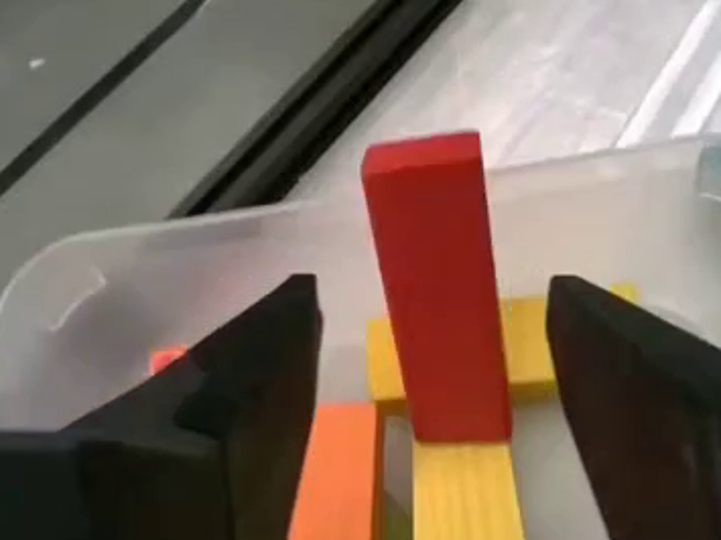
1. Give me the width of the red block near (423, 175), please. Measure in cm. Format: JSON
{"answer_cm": 2.5}
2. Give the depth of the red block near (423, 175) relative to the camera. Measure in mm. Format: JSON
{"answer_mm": 136}
